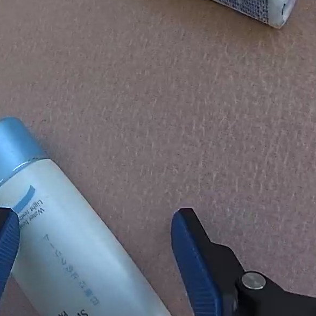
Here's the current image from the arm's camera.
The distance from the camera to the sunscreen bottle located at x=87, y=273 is 4 inches.
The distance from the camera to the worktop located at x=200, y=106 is 5 inches.
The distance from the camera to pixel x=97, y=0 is 6 inches.
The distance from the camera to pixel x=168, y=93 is 5 inches.
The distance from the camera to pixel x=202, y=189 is 5 inches.
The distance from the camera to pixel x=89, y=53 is 6 inches.
